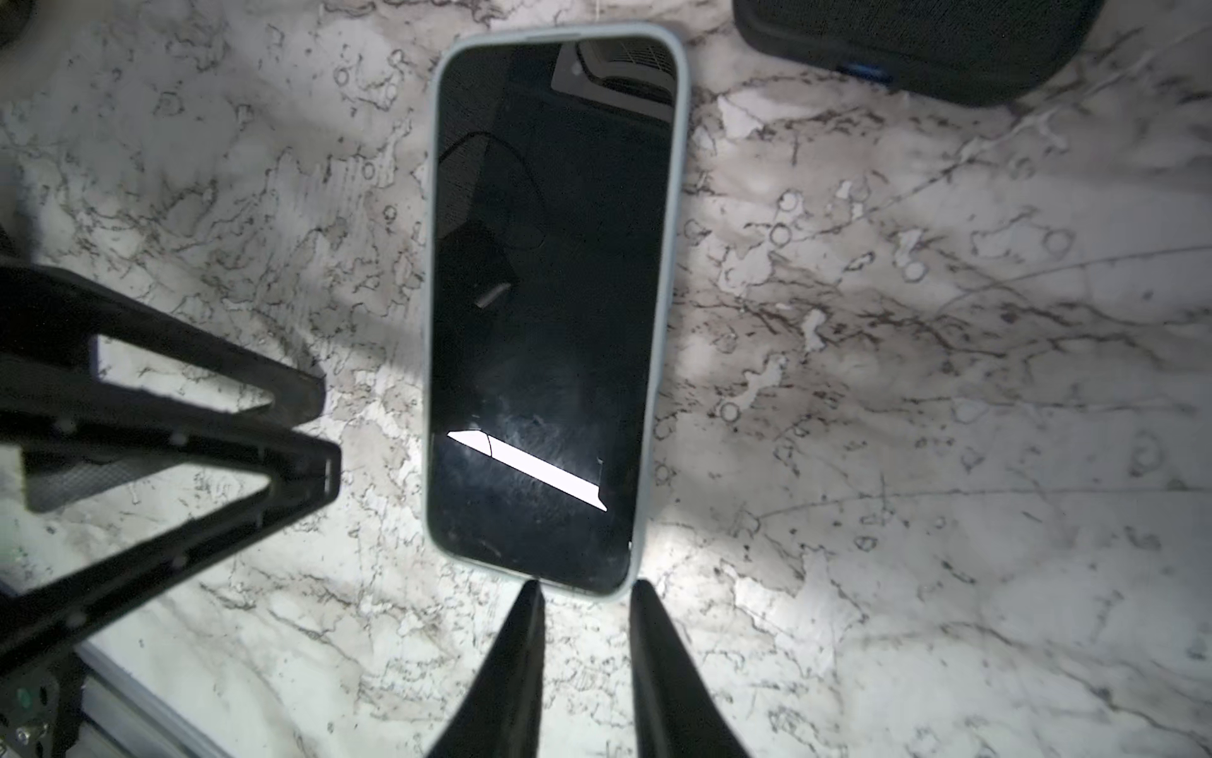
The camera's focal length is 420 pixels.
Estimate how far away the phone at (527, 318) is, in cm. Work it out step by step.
True size ~ 7.6 cm
Edge pixels: (426, 313), (666, 325)
Size in pixels = sqrt((666 - 426)**2 + (325 - 313)**2) = 240 px
Distance from the camera = focal length * true size / size in pixels = 420 * 7.6 / 240 = 13.3 cm
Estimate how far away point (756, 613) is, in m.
0.126
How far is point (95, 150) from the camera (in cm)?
18.1
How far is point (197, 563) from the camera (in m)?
0.095
